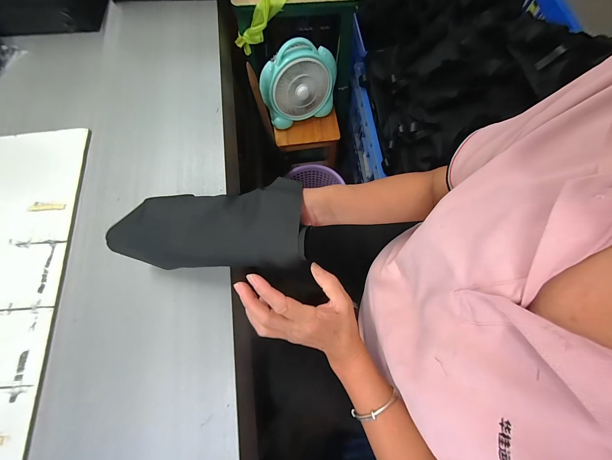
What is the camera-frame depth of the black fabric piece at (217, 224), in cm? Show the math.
Edges: (107, 230), (301, 226)
Physical size parallel to the image plane ≈ 27.3 cm
Apparent size = √((301 - 107)² + (230 - 226)²) = 194 px
Focal length ≈ 260 px
Depth = focal length × physical size / apparent size = 260 × 27.3 / 194 = 36.6 cm
